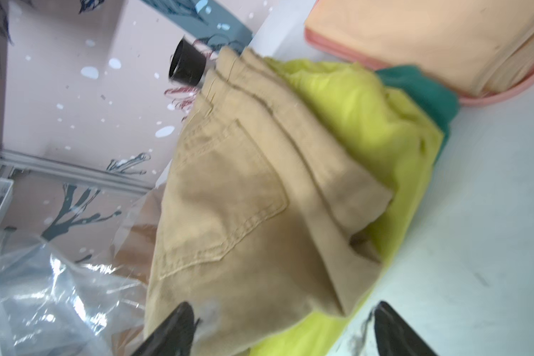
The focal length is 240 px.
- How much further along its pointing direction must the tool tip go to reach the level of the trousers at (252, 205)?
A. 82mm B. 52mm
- A.
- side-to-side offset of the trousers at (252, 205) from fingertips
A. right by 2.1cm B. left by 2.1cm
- B.
